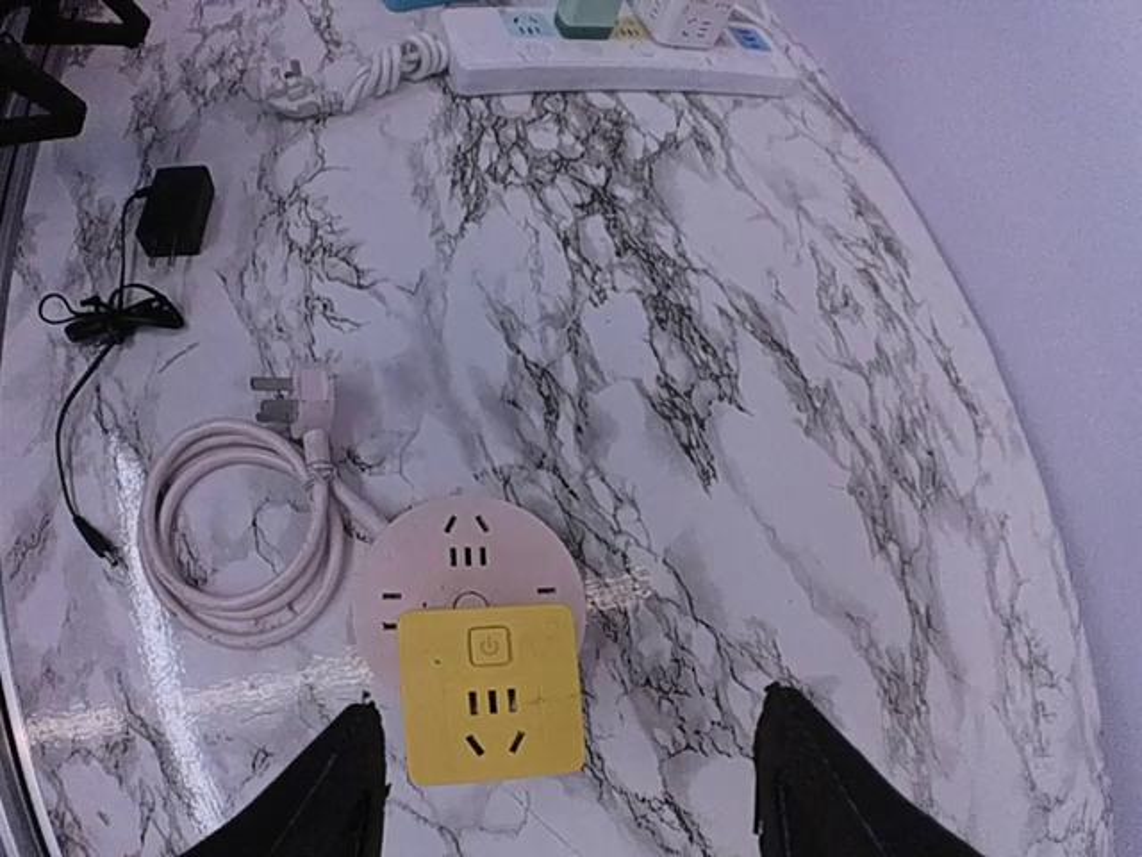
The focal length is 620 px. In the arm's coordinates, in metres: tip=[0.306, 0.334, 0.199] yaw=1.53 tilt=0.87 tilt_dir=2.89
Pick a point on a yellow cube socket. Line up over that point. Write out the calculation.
Yellow cube socket: pixel (489, 677)
Where the gripper would land: (486, 703)
Gap right in the picture ~ 0.002 m
Gap up in the picture ~ 0.009 m
Picture right, in the arm's axes = (cos(yaw), sin(yaw)) = (cos(1.53), sin(1.53)) = (0.041, 0.999)
Picture up, in the arm's axes = (-sin(yaw), cos(yaw)) = (-0.999, 0.041)
Move = gap right * picture right + gap up * picture up = 0.002 * (0.041, 0.999) + 0.009 * (-0.999, 0.041) = (-0.009, 0.002) m
Target = tip + move = (0.306, 0.334) + (-0.009, 0.002) = (0.297, 0.336) m
Distance to move = sqrt((-0.009)**2 + 0.002**2) = 0.009 m
Lined up before the move (within 0.02 m)? 0.009 < 0.02, so yes
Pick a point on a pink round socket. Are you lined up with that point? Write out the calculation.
Pink round socket: pixel (457, 552)
Where the gripper would land: (486, 703)
Gap right in the picture ~ -0.005 m
Gap up in the picture ~ 0.061 m
Picture right, in the arm's axes = (cos(yaw), sin(yaw)) = (cos(1.53), sin(1.53)) = (0.041, 0.999)
Picture up, in the arm's axes = (-sin(yaw), cos(yaw)) = (-0.999, 0.041)
Move = gap right * picture right + gap up * picture up = -0.005 * (0.041, 0.999) + 0.061 * (-0.999, 0.041) = (-0.061, -0.002) m
Target = tip + move = (0.306, 0.334) + (-0.061, -0.002) = (0.245, 0.332) m
Distance to move = sqrt((-0.061)**2 + (-0.002)**2) = 0.061 m
Lined up (within 0.02 m)? 0.061 >= 0.02, so no
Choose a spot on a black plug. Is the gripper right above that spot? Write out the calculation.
Black plug: pixel (181, 195)
Where the gripper would land: (486, 703)
Gap right in the picture ~ -0.179 m
Gap up in the picture ~ 0.244 m
Picture right, in the arm's axes = (cos(yaw), sin(yaw)) = (cos(1.53), sin(1.53)) = (0.041, 0.999)
Picture up, in the arm's axes = (-sin(yaw), cos(yaw)) = (-0.999, 0.041)
Move = gap right * picture right + gap up * picture up = -0.179 * (0.041, 0.999) + 0.244 * (-0.999, 0.041) = (-0.251, -0.169) m
Target = tip + move = (0.306, 0.334) + (-0.251, -0.169) = (0.055, 0.165) m
Distance to move = sqrt((-0.251)**2 + (-0.169)**2) = 0.303 m
Lined up (within 0.02 m)? 0.303 >= 0.02, so no
